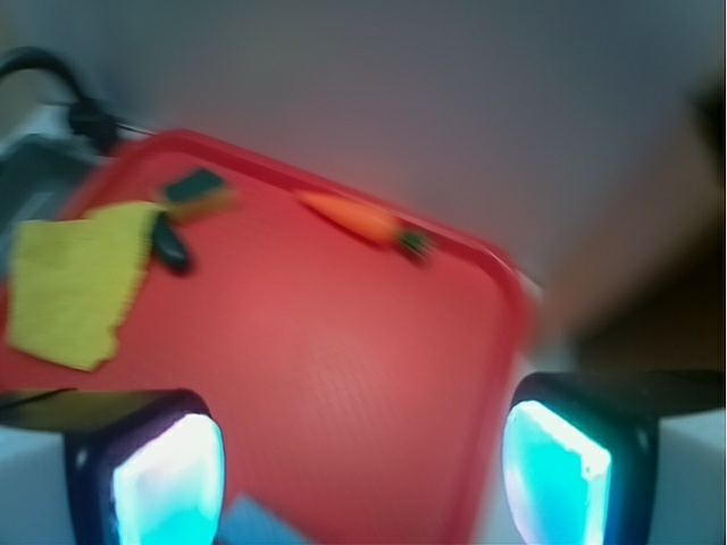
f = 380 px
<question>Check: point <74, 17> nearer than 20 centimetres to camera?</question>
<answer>No</answer>
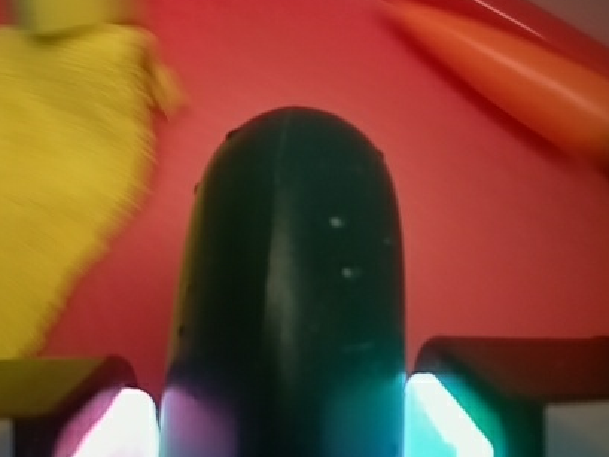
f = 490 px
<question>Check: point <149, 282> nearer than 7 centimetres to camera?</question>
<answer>No</answer>
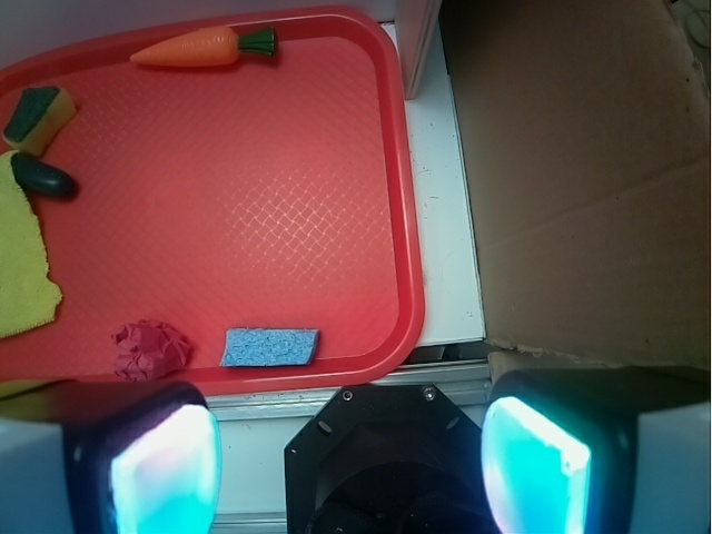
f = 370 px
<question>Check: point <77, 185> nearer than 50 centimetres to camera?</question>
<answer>Yes</answer>
